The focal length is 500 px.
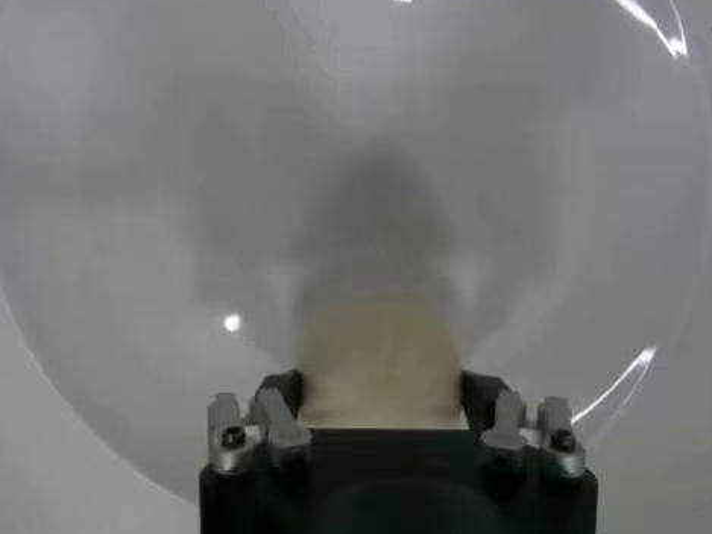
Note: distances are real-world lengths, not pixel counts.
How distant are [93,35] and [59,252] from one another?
0.303 feet

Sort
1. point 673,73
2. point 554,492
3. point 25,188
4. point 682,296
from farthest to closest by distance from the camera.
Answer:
point 682,296 → point 673,73 → point 25,188 → point 554,492

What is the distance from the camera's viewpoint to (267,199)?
23.3 cm

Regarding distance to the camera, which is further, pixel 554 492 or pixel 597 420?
pixel 597 420

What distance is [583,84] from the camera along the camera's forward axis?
23.9 centimetres

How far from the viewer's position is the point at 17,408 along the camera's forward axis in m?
0.23

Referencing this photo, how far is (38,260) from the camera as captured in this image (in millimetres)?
216

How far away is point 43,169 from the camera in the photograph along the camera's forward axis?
211 mm

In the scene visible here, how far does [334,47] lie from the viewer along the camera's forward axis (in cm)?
22.9

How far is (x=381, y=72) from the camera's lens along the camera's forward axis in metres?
0.23

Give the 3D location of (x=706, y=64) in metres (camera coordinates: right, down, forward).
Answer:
(0.182, -0.105, 0.259)

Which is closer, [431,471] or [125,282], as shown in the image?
[431,471]

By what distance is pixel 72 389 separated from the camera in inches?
8.76

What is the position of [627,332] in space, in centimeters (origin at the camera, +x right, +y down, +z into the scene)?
(14.0, 3.4, 25.7)

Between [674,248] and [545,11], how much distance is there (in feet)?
0.43

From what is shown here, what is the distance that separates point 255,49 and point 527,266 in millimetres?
164

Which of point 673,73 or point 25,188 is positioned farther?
point 673,73

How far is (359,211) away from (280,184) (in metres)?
0.04

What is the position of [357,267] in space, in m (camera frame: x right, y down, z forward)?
(0.001, 0.000, 0.241)

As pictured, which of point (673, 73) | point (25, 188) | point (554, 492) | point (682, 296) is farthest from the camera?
point (682, 296)

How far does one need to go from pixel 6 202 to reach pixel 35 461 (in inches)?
4.80

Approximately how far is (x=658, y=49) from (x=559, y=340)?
14.5cm

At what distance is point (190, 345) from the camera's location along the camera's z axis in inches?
9.23
